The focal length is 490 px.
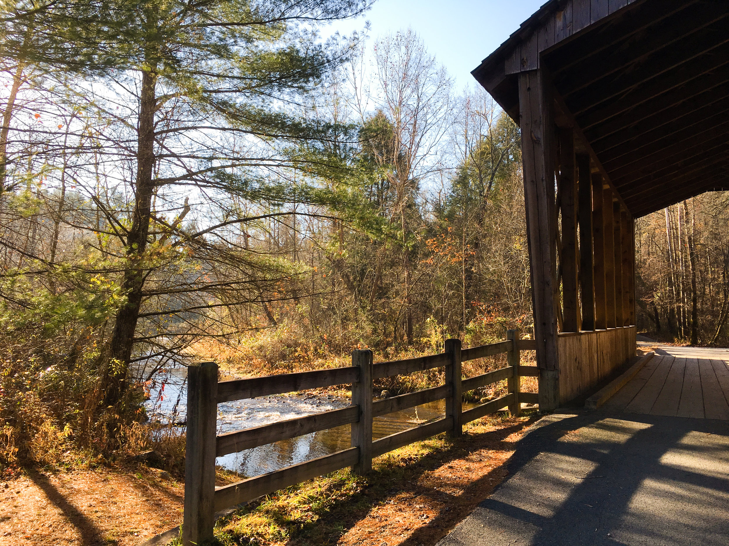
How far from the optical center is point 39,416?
6289mm

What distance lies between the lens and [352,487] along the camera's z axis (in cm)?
426

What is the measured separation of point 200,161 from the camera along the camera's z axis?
7355 mm

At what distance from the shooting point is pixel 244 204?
304 inches

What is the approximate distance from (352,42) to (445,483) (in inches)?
245

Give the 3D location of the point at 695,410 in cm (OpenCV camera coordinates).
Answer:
(447, 186, 658)

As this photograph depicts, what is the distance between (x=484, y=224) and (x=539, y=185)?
14.0 m

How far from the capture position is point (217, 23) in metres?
6.54

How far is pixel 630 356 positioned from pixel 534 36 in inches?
376

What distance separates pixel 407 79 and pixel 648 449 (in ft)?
51.0

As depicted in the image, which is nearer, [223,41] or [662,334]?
[223,41]

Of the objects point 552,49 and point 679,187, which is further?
point 679,187

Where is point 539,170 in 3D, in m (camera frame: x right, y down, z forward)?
(2.29, -1.34, 6.37)

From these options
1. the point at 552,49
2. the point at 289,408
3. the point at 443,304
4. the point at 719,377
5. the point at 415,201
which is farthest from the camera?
the point at 415,201

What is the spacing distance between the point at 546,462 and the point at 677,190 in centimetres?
1234

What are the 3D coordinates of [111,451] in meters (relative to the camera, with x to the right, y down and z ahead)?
(-3.40, 2.40, 6.55)

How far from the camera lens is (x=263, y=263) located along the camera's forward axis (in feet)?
26.1

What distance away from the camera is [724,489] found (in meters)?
3.71

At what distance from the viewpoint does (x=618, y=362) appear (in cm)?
1091

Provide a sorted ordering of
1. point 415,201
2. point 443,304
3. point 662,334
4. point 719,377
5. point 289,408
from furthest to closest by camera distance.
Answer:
point 662,334, point 415,201, point 443,304, point 289,408, point 719,377

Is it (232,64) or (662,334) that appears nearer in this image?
(232,64)

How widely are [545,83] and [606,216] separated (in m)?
6.38

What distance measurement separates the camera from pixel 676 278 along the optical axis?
77.8 feet
